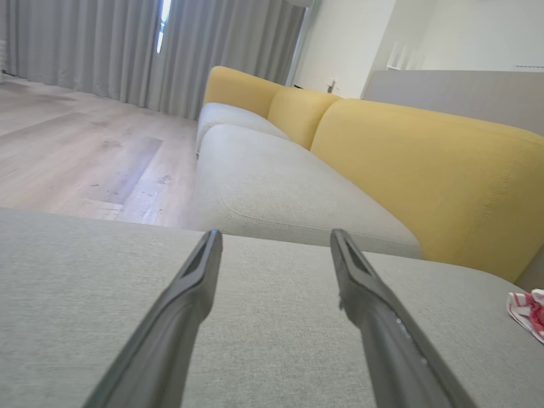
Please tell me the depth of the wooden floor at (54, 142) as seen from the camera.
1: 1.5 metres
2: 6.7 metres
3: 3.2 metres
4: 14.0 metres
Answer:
1
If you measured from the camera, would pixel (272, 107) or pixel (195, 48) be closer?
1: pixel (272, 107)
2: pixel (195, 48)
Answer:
1
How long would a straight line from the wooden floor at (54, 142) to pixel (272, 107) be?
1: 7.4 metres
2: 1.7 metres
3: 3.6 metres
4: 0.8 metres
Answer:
2
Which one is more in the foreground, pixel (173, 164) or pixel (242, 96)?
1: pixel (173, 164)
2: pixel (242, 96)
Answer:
1
